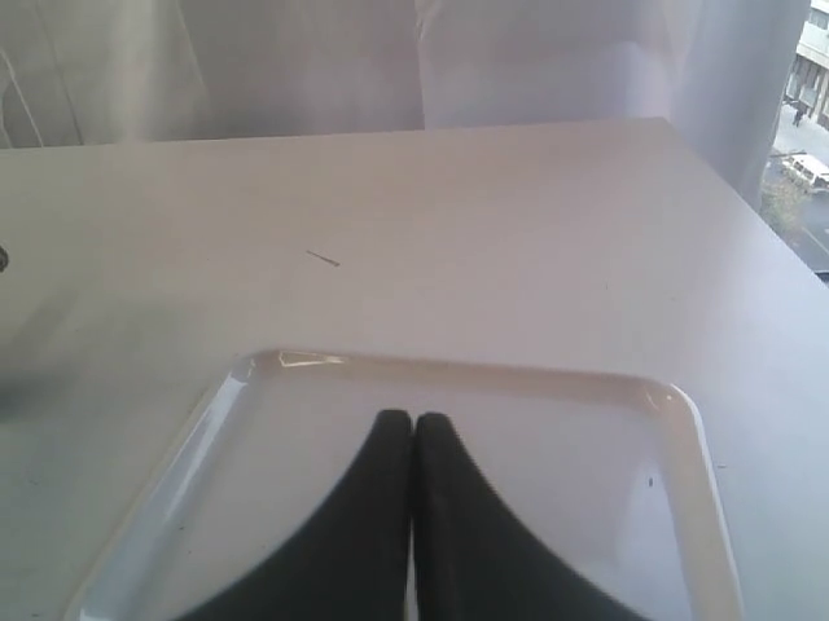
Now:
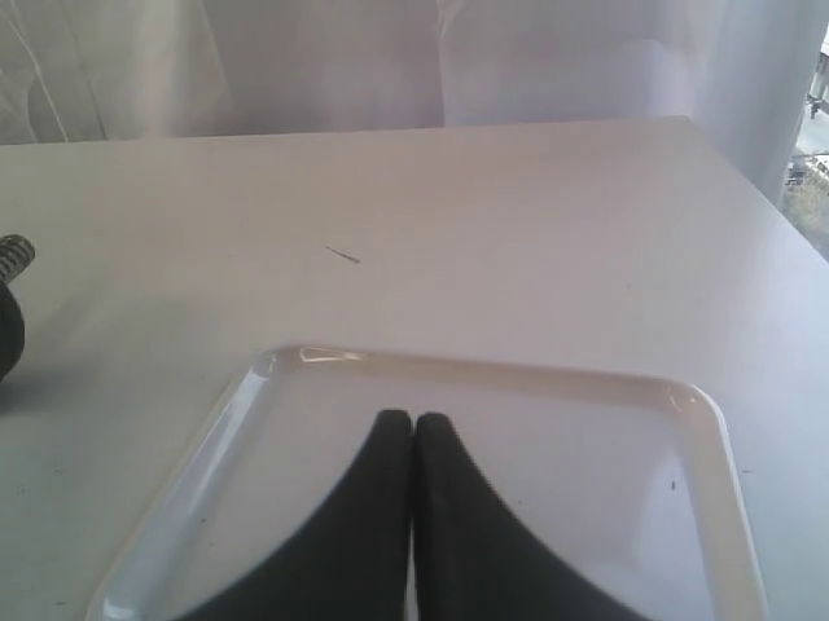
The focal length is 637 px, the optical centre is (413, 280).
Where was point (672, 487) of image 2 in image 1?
[650, 484]
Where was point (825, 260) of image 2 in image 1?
[800, 258]
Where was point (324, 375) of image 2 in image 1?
[304, 379]
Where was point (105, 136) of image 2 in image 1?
[81, 140]
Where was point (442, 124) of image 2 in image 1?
[422, 127]
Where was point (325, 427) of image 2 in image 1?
[305, 431]
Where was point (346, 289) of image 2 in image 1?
[326, 292]
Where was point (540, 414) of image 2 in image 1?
[520, 415]
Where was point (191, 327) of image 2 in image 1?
[169, 333]
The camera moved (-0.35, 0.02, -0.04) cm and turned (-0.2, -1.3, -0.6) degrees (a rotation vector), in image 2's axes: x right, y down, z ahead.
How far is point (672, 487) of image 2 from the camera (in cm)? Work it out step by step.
Match in image 1: (650, 484)
Lens distortion: small
With the camera's turn undone = (650, 484) rotated by (0.2, 1.3, 0.6) degrees = (664, 486)
Shift in x = 664 - 672 = -8 px, too small to triangulate
Estimated depth ≈ 30.6 cm
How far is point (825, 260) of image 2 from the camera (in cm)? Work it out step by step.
Match in image 1: (800, 258)
Lens distortion: small
With the camera's turn undone = (800, 258) rotated by (0.2, 1.3, 0.6) degrees = (820, 260)
Shift in x = 820 - 825 = -5 px, too small to triangulate
Estimated depth ≈ 44.5 cm
